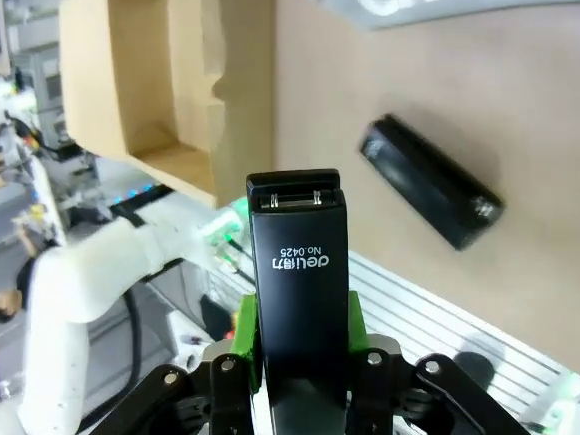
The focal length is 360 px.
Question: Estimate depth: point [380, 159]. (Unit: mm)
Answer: 267mm

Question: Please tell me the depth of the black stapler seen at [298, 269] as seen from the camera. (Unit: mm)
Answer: 103mm

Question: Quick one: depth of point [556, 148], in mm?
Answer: 205mm

